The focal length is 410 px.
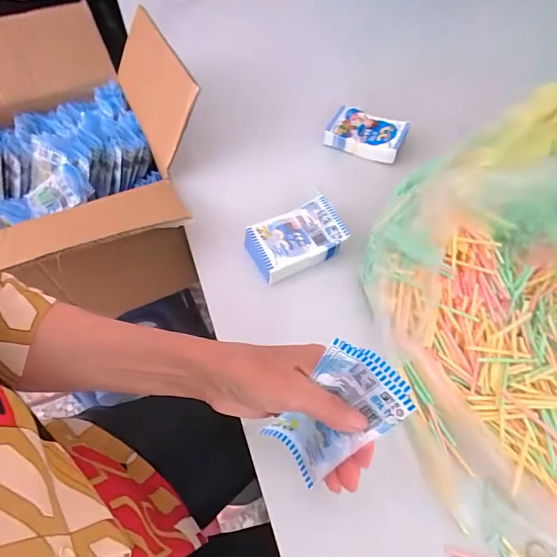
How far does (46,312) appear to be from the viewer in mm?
323

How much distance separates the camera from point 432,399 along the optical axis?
1.259ft

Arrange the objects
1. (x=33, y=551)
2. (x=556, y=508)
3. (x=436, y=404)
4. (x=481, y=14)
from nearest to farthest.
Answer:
1. (x=33, y=551)
2. (x=556, y=508)
3. (x=436, y=404)
4. (x=481, y=14)

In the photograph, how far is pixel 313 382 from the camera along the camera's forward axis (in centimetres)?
28.3

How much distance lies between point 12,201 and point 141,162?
0.219 metres

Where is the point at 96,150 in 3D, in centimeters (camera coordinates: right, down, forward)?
(-27.6, -19.4, 61.4)

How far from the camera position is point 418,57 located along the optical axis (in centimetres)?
126.5

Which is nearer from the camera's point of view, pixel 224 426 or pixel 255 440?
pixel 255 440

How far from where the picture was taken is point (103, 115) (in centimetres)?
65.1

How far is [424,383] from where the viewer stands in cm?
38.9

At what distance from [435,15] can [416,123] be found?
1.381ft

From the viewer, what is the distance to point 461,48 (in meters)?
1.255

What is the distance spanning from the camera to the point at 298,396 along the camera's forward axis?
10.85 inches

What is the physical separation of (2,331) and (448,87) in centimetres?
147.8

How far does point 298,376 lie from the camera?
281 mm

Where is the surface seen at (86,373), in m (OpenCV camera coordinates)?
(-0.148, 0.073, 0.313)

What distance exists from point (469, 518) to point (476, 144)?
383mm

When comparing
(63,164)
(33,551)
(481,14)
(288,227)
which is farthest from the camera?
(481,14)

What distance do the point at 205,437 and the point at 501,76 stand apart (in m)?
1.421

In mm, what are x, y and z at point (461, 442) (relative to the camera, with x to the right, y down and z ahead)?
(164, 148, 365)

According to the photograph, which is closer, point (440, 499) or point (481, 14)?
point (440, 499)

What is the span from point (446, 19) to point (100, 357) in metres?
1.337
